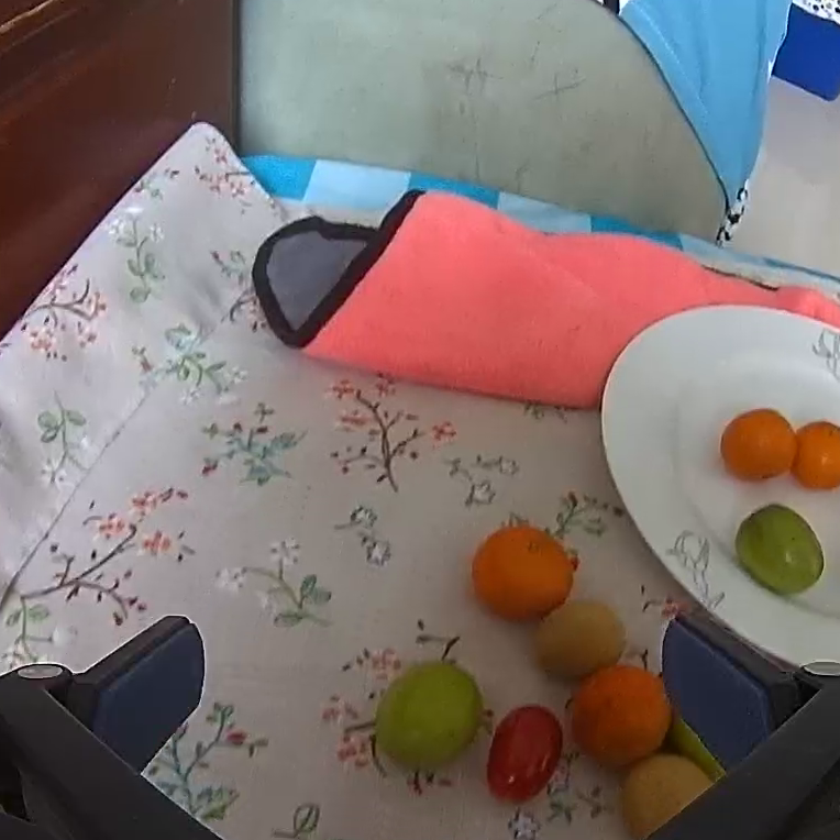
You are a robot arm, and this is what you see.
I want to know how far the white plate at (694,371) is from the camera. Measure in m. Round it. Somewhere near 0.36 m.
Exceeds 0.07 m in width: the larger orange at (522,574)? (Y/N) N
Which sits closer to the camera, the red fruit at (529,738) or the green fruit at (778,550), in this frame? That would be the red fruit.
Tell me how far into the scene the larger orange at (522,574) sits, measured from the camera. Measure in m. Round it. Close to 0.26 m.
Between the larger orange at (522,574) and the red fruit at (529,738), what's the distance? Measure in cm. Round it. Just about 6 cm.
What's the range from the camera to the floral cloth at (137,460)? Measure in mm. Somewhere near 307 mm.
